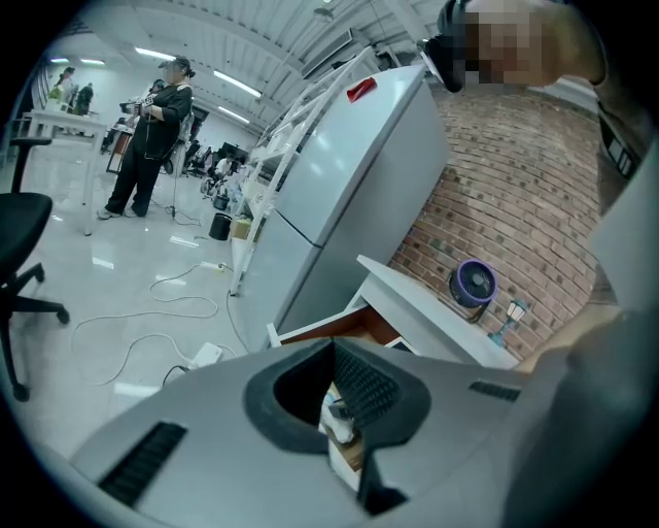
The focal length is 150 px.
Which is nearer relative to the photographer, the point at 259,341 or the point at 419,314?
the point at 419,314

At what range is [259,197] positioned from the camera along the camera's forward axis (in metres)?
1.046

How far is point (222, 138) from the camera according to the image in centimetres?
355.1

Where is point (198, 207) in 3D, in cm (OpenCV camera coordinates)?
(-198.7, -83.8, 183.0)

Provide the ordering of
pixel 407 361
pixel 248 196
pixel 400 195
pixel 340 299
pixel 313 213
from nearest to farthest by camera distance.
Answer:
pixel 407 361 < pixel 313 213 < pixel 400 195 < pixel 340 299 < pixel 248 196

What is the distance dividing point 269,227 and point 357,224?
18.30 inches

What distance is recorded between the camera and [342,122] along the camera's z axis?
0.517 meters

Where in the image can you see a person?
[154, 140]

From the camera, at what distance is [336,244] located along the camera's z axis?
544 mm

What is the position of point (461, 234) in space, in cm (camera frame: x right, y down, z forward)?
(66.3, -14.8, 64.5)

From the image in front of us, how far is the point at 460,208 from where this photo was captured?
0.660 m

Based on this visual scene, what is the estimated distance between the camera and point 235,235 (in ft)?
4.348

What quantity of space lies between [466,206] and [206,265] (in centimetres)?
176.7

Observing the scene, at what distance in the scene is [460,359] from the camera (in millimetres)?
208

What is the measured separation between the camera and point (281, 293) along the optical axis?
1.881 feet

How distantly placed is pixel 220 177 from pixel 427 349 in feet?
15.205

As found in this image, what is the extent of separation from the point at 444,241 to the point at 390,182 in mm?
455

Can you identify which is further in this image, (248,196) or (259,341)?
(248,196)
